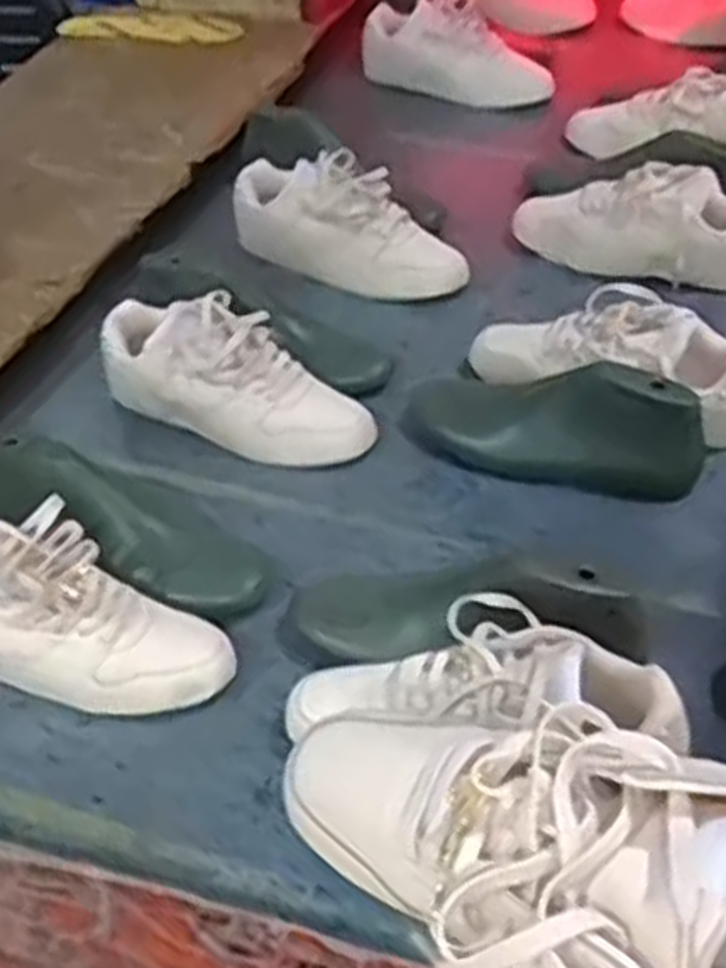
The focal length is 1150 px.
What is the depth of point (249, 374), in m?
1.004
